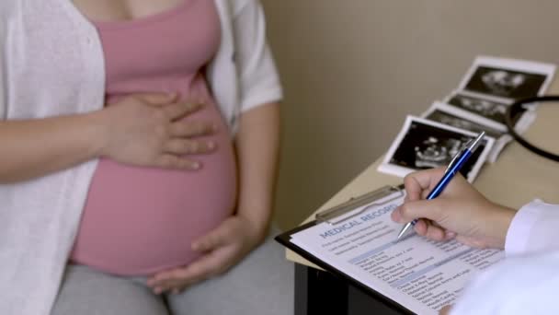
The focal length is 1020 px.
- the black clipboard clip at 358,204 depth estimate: 104.3 cm
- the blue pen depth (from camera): 99.0 cm
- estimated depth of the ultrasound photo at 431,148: 116.0 cm
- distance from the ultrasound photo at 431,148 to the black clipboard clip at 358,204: 16.0 cm
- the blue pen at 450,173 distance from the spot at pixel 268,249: 32.9 cm
